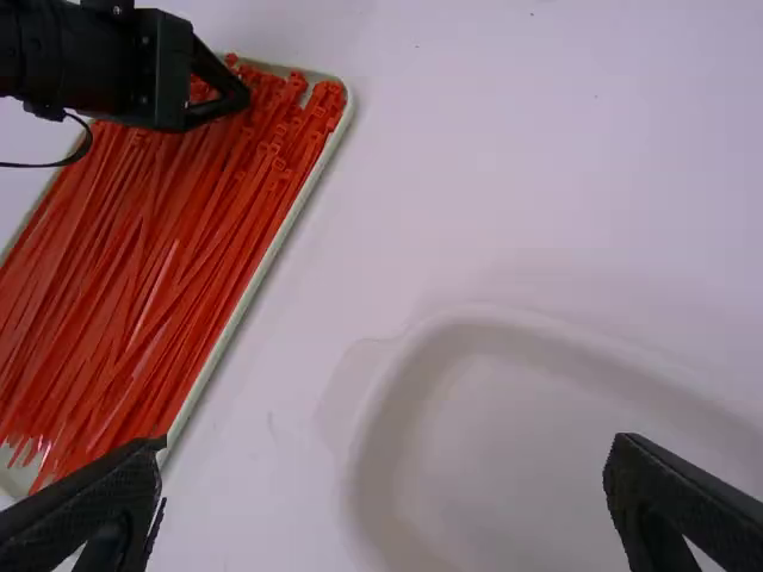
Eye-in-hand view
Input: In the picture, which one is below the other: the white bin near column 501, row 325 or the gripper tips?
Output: The gripper tips.
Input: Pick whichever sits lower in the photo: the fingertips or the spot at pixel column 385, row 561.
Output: The spot at pixel column 385, row 561.
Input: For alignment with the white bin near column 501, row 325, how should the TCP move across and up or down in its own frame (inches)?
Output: Right: 2.3 inches; down: 1.8 inches.
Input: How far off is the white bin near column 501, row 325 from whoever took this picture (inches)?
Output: 9.2 inches.
